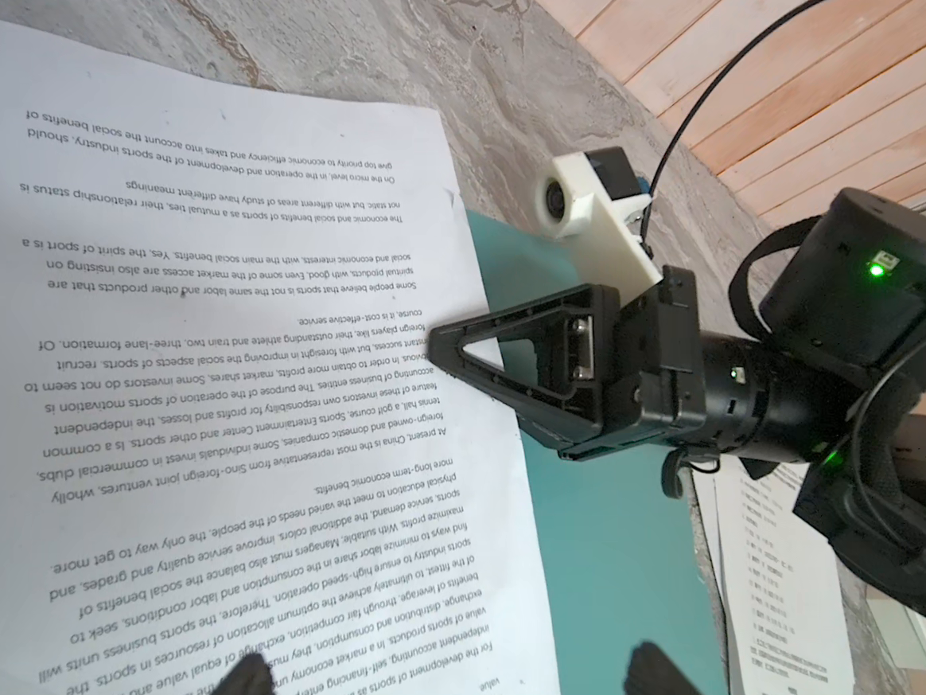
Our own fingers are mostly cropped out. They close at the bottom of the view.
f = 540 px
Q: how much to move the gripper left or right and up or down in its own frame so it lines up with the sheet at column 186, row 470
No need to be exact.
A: 88 millimeters to the left and 24 millimeters down.
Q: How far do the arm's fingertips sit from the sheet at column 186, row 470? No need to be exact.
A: Roughly 129 millimeters.
